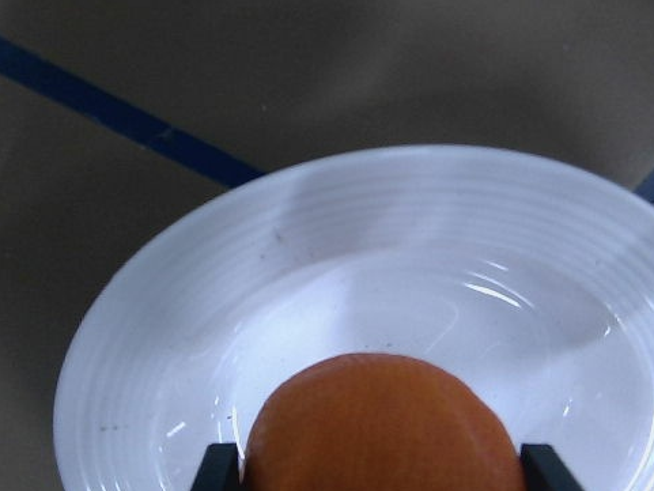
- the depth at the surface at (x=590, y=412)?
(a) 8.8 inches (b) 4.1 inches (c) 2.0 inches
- (a)
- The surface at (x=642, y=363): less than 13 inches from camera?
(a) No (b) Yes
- (b)
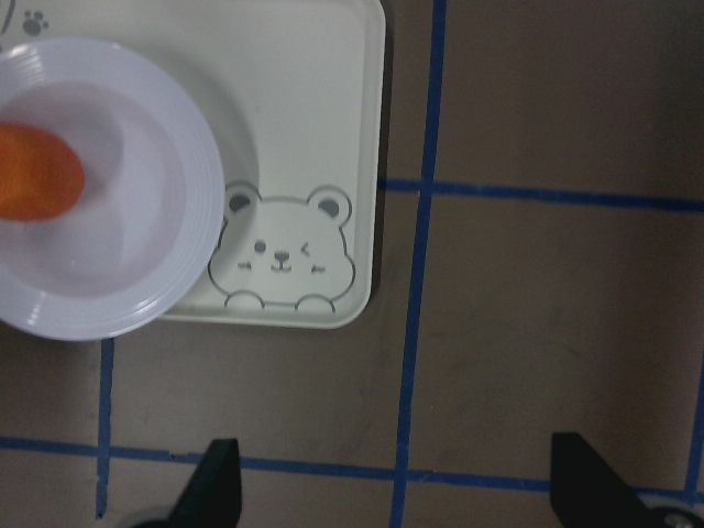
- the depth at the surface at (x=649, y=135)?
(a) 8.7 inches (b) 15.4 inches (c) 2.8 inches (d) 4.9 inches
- (b)
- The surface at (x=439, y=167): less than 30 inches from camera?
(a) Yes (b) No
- (a)
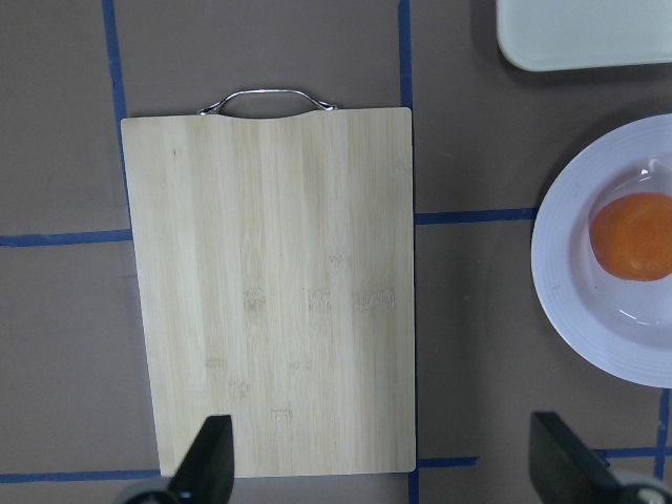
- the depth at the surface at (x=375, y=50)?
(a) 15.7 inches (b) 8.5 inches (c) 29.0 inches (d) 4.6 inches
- (a)
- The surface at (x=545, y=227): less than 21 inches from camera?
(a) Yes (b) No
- (a)
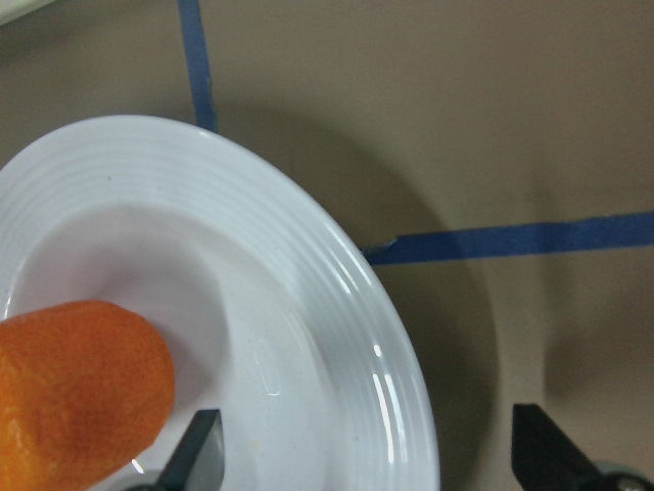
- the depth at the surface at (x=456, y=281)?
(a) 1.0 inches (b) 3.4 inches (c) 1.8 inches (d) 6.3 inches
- (d)
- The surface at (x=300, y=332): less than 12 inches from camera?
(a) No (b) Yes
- (b)
